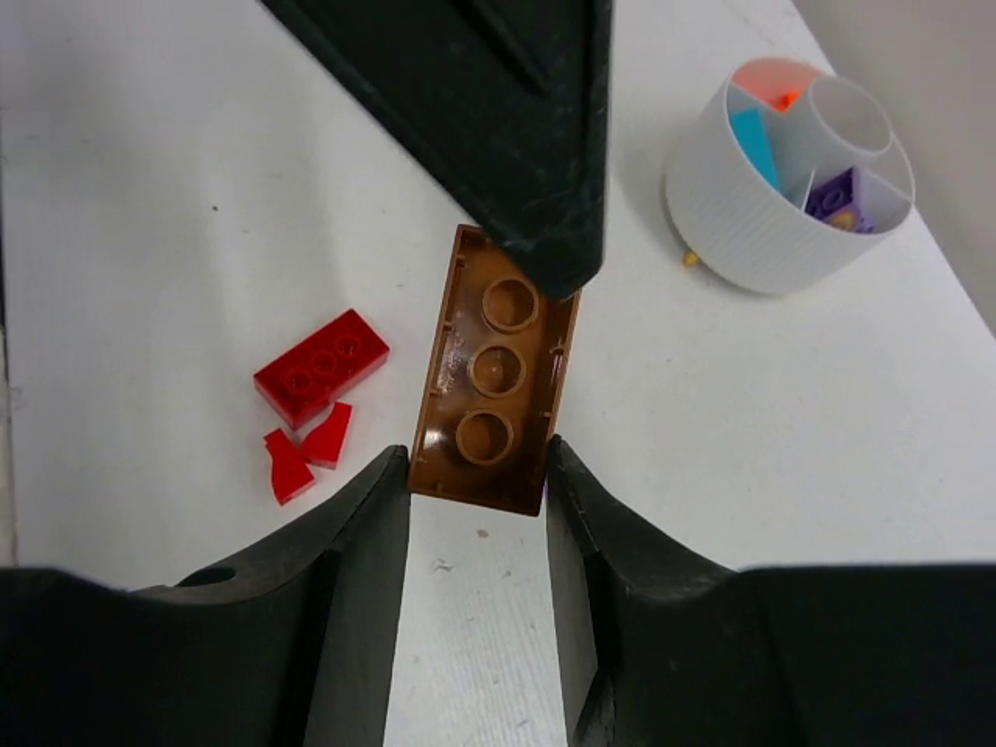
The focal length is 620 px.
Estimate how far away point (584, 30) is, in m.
0.09
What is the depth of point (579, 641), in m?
0.08
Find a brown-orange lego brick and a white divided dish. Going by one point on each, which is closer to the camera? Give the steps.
Brown-orange lego brick: at (495, 375), depth ≈ 14.1 cm
White divided dish: at (747, 234), depth ≈ 38.6 cm
Depths: 14.1 < 38.6
Closer: brown-orange lego brick
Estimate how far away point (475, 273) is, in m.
0.14
